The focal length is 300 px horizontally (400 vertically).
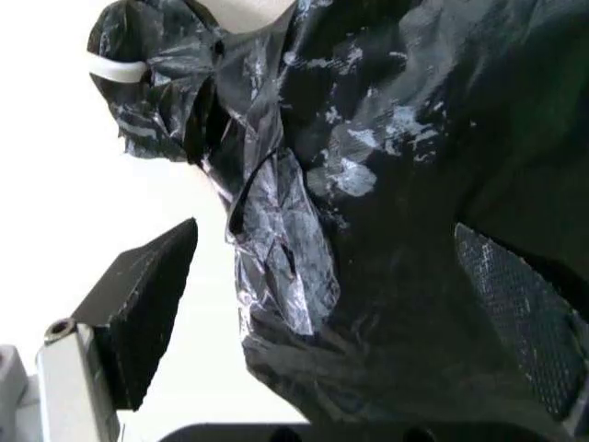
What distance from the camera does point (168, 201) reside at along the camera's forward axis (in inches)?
8.04

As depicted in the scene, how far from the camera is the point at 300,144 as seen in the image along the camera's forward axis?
0.452 ft

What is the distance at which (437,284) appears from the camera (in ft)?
0.474

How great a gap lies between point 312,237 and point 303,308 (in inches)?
1.27

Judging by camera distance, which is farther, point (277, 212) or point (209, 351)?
point (209, 351)

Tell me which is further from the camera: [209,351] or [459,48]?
[209,351]

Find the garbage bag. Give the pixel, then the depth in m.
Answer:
(276, 239), 0.159 m

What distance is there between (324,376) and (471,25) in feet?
0.597

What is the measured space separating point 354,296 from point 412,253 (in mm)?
37

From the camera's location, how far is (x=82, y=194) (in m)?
0.224

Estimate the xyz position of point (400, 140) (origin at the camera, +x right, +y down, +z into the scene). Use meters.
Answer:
(0.044, -0.025, 0.120)

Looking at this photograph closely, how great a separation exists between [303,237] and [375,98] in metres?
0.059

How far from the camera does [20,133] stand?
8.23 inches

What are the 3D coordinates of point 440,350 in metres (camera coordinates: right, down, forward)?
(0.082, 0.054, 0.165)

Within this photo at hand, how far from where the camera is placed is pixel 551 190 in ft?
0.374

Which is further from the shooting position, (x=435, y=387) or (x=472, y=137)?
(x=435, y=387)

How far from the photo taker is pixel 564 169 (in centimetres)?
10.9

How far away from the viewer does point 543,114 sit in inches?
4.04
